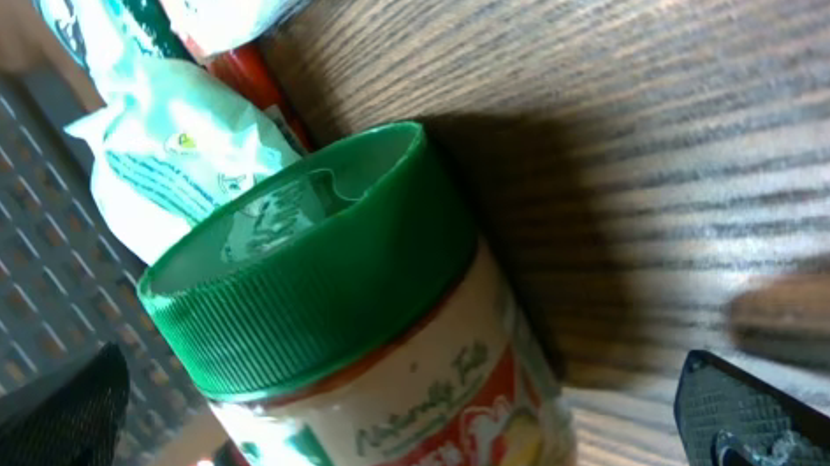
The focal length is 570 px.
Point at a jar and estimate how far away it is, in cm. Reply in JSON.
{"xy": [331, 306], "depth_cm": 9.1}
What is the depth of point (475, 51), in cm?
10.4
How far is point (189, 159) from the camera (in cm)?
14.3
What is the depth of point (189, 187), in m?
0.15
